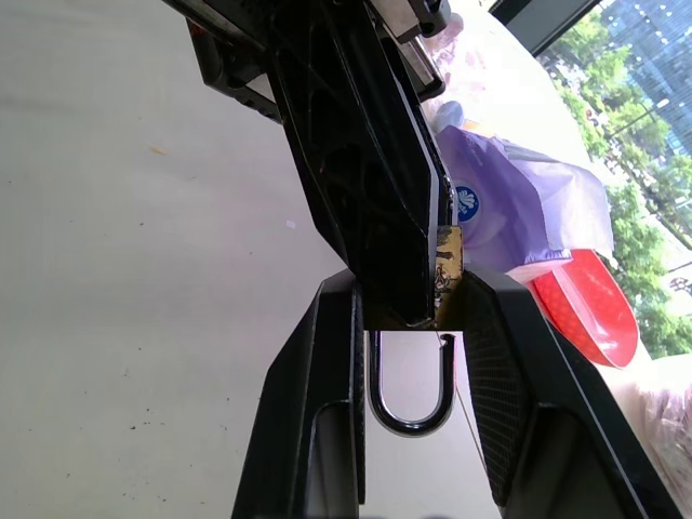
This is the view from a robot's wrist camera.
which of the brass padlock at (451, 280) and the surface at (180, 360) does the camera see from farther away
Reply in plain English.
The surface at (180, 360) is further away.
Find the real distance, not the image one, between the brass padlock at (451, 280) and the surface at (523, 402). In m, please. No need to be exact. Reply in plain English.
I get 0.03 m.
Order the surface at (495, 355) and the surface at (127, 452) by distance to the camera: which is closest? Reply in plain English.
Looks like the surface at (495, 355).
Along the viewing direction, how far away is the surface at (428, 240), in m? No need to be exact. Reply in plain English.
I'd say 0.08 m.
From where the camera is, is the surface at (109, 412) the more distant one compared to the surface at (523, 402)? Return a boolean.
True
Please report the distance between the lens and the surface at (158, 404). In m, please. No need to be exact. Reply in plain English.
That's 0.15 m.
Give the 3D distance separating the surface at (428, 240) and the surface at (158, 404). In m, please. No need to be exact. Reply in plain English.
Straight line: 0.12 m.
